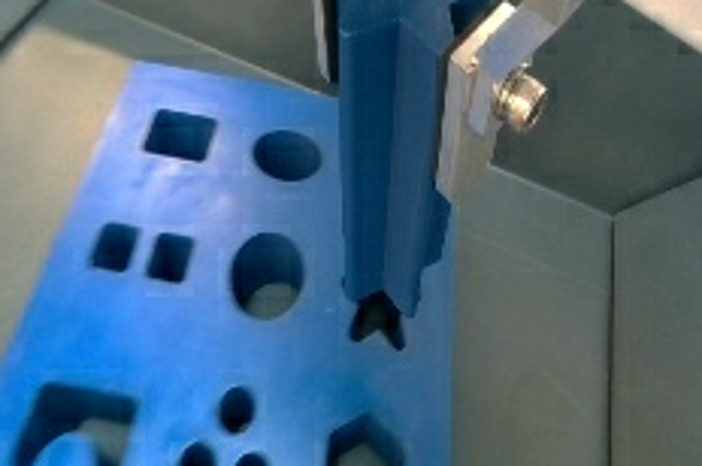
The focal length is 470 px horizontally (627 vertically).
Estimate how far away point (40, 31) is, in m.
0.404
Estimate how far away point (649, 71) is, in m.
0.316
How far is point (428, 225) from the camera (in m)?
0.146
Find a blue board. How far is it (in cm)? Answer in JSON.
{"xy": [167, 422], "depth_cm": 23.2}
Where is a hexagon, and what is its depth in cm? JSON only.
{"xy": [364, 464], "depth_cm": 27.5}
